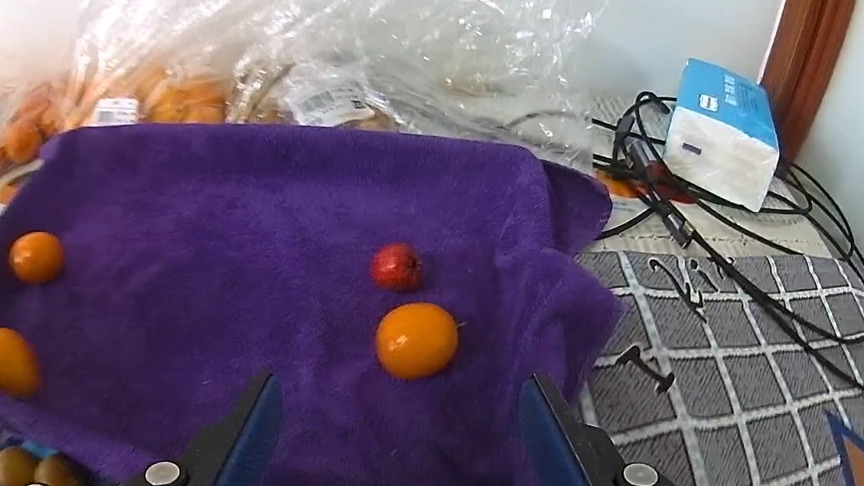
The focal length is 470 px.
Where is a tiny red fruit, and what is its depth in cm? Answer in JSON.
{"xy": [393, 266], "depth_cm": 21.7}
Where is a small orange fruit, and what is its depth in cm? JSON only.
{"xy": [37, 256], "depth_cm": 21.4}
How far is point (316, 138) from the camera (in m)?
0.27
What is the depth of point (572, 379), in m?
0.18
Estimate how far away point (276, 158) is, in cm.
27.6
